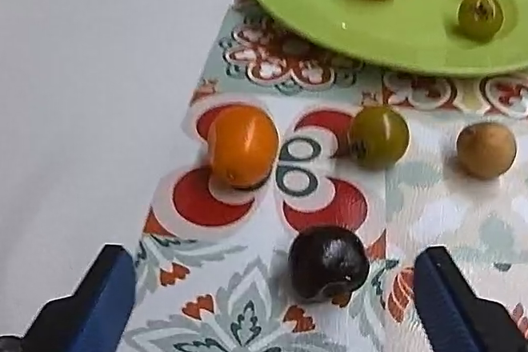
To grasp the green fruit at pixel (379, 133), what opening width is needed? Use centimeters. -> 2.7 cm.
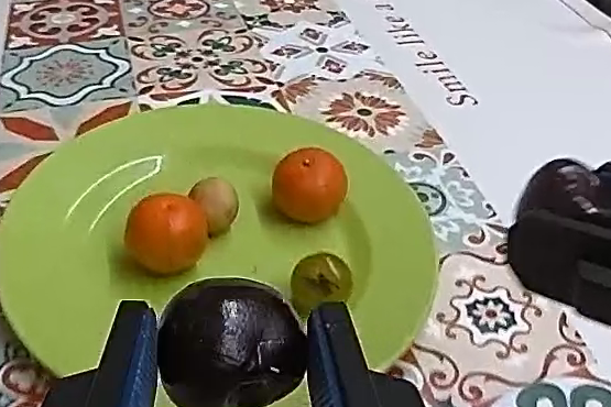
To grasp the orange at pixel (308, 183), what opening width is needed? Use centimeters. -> 4.0 cm.
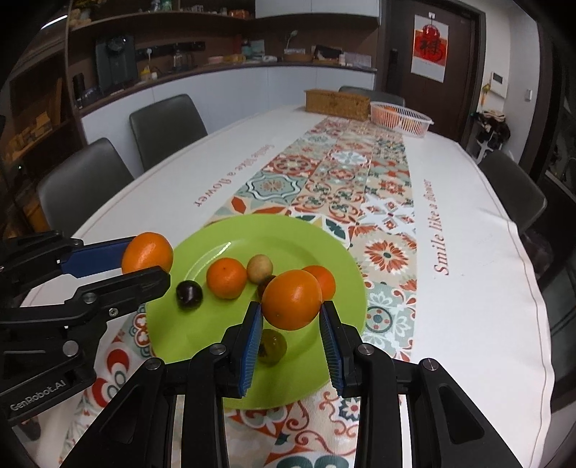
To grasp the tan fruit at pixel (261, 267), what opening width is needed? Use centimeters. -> 2.7 cm.
